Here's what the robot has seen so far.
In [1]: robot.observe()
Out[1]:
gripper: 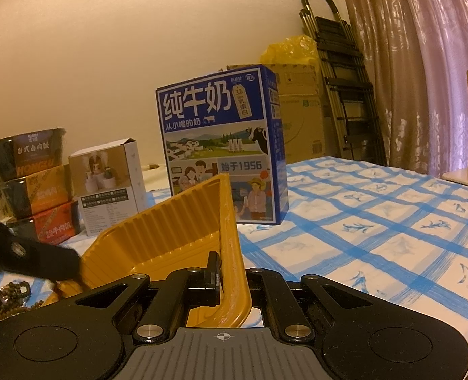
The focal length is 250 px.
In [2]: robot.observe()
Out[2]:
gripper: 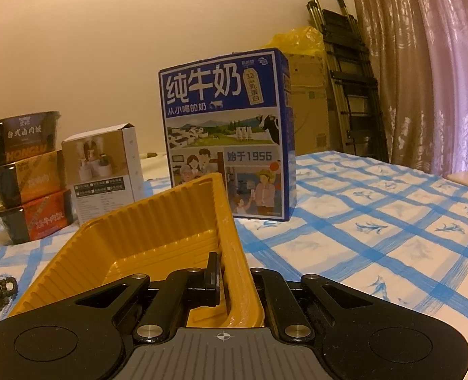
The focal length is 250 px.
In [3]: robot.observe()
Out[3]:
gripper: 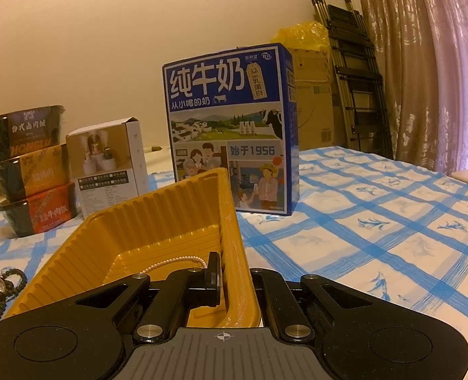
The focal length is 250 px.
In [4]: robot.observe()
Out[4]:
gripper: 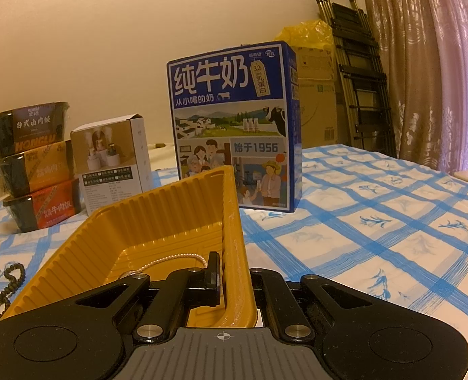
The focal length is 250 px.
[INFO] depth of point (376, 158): 745 mm
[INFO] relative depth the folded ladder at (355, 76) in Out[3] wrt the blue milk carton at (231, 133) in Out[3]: 977 mm
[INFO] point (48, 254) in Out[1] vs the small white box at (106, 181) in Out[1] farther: The small white box at (106, 181) in Out[1]
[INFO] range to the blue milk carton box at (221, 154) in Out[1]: 456 mm
